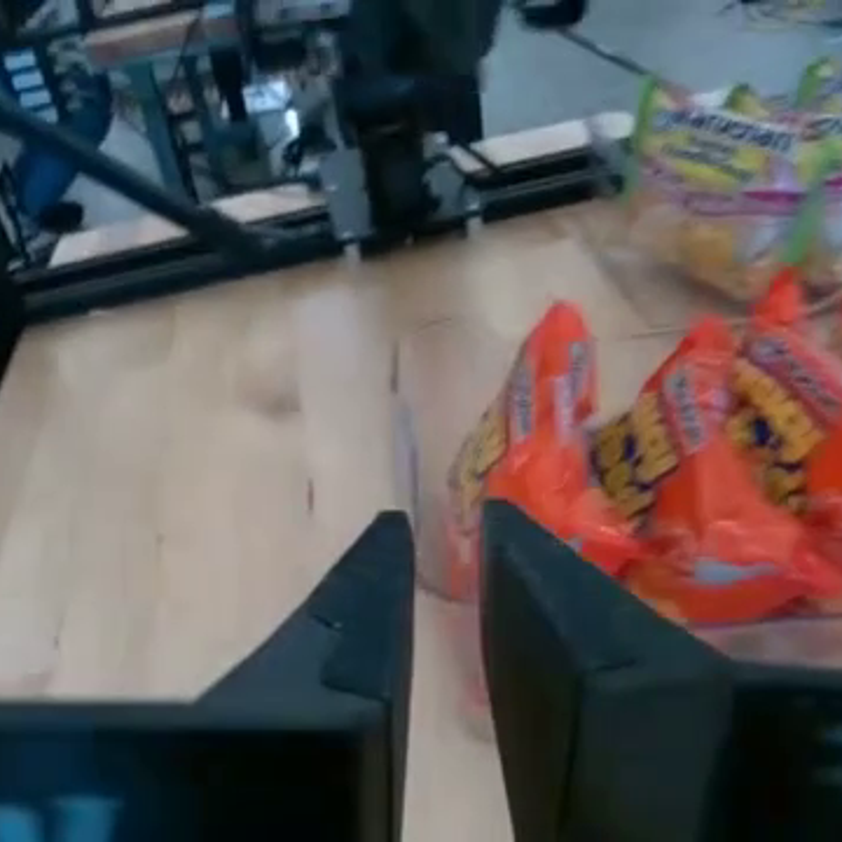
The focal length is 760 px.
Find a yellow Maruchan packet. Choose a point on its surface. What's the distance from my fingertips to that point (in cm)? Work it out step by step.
Where the fingertips would meet: pixel (429, 548), depth ≈ 10.9 cm
Yellow Maruchan packet: pixel (723, 174), depth ≈ 45.9 cm
Ahead = object depth - fingertip depth = 45.9 - 10.9 = 35.0 cm
Right of the fingertips ≈ 21.4 cm
Down from the fingertips ≈ -16.8 cm
Total distance = √(ahead² + right² + down²) = √(35.0² + 21.4² + (-16.8)²) = 44.3 cm
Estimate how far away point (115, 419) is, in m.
0.522
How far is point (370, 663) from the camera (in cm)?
6.3
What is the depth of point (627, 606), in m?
0.073
